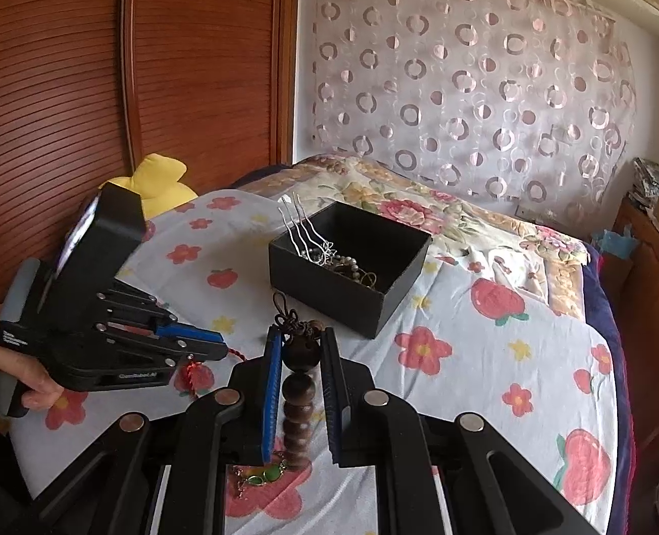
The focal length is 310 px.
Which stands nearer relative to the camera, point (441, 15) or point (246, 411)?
point (246, 411)

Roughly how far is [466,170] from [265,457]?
2.141 metres

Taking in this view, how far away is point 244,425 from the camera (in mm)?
71

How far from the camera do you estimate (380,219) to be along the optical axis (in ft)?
1.177

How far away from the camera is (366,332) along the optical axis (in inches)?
11.05

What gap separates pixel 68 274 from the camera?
114 mm

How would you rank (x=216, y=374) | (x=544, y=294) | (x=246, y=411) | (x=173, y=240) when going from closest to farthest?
1. (x=246, y=411)
2. (x=216, y=374)
3. (x=173, y=240)
4. (x=544, y=294)

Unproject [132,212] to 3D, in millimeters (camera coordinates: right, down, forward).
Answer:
(-106, -30, 142)

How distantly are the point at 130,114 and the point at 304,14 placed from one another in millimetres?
1824

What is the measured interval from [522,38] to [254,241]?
79.89 inches

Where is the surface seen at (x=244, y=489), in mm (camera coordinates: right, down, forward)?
(-52, 148, 162)

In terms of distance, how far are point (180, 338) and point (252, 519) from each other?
0.465 ft

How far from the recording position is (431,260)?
400 mm

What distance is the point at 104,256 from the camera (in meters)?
0.123

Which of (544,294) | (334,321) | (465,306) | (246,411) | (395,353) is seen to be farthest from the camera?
(544,294)

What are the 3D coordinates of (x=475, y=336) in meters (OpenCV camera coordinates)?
(0.153, 0.072, 0.292)

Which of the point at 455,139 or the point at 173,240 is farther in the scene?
the point at 455,139

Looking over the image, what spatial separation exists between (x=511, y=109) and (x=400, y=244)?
1.835 m

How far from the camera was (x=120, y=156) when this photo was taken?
749 millimetres

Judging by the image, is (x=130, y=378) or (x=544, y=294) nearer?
(x=130, y=378)

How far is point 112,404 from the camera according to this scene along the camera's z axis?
0.191 meters

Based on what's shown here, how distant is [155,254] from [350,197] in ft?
2.991

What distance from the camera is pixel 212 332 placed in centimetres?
24.5
